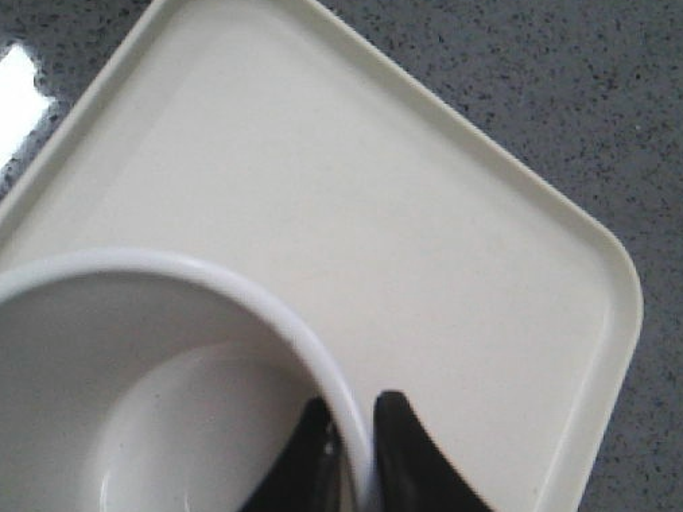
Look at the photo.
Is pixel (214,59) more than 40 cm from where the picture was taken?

No.

